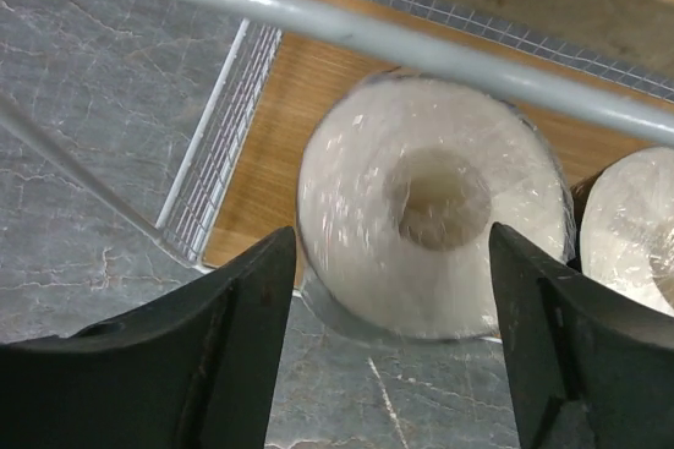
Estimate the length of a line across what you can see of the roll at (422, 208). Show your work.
Real size ≈ 9.2 cm
Opposite edges: (334, 295), (519, 116)
Apparent size = √((519 - 334)² + (295 - 116)²) = 257 px
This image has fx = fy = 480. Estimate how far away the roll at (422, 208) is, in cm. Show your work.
Distance = focal length · real size / apparent size = 480 · 9.2 / 257 = 17.2 cm
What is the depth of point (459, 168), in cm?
17.2
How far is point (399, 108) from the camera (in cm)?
17.2
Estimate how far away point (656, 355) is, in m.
0.055
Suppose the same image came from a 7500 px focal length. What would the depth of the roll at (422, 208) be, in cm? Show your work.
Distance = focal length · real size / apparent size = 7500 · 9.2 / 257 = 268.5 cm
